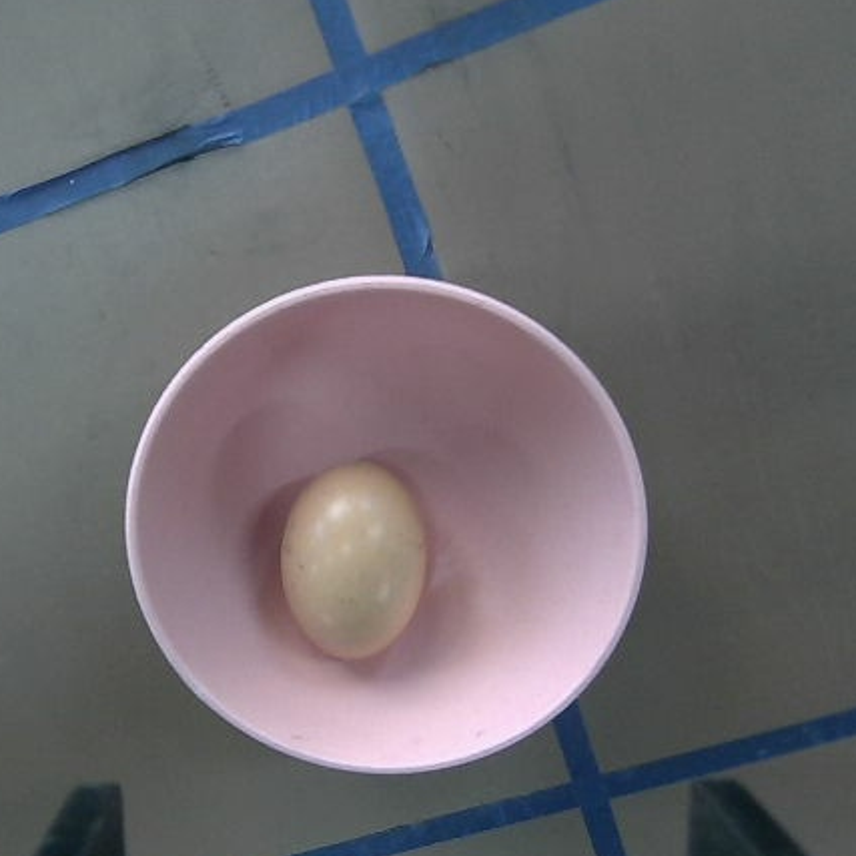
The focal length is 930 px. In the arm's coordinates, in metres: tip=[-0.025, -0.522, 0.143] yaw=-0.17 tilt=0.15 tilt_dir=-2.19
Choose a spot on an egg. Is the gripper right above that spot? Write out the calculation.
Egg: pixel (355, 560)
Where the gripper would land: (395, 587)
Error right in the image: about -0.012 m
Error up in the image: about 0.008 m
Image right, in the arm's axes = (cos(yaw), sin(yaw)) = (cos(-0.17), sin(-0.17)) = (0.986, -0.169)
Image up, in the arm's axes = (-sin(yaw), cos(yaw)) = (0.169, 0.986)
Move = error right * image right + error up * image up = -0.012 * (0.986, -0.169) + 0.008 * (0.169, 0.986) = (-0.010, 0.010) m
Goal = tip + move = (-0.025, -0.522) + (-0.010, 0.010) = (-0.035, -0.512) m
Distance to move = sqrt((-0.010)^2 + 0.010^2) = 0.014 m
Lined up (within 0.02 m)? 0.014 < 0.02, so yes
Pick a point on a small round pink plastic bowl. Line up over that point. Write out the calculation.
Small round pink plastic bowl: pixel (423, 377)
Where the gripper would land: (395, 587)
Error right in the image: about 0.009 m
Error up in the image: about 0.056 m
Image right, in the arm's axes = (cos(yaw), sin(yaw)) = (cos(-0.17), sin(-0.17)) = (0.986, -0.169)
Image up, in the arm's axes = (-sin(yaw), cos(yaw)) = (0.169, 0.986)
Move = error right * image right + error up * image up = 0.009 * (0.986, -0.169) + 0.056 * (0.169, 0.986) = (0.018, 0.054) m
Goal = tip + move = (-0.025, -0.522) + (0.018, 0.054) = (-0.007, -0.468) m
Distance to move = sqrt(0.018^2 + 0.054^2) = 0.057 m
Lined up to begin with (within 0.02 m)? 0.057 >= 0.02, so no
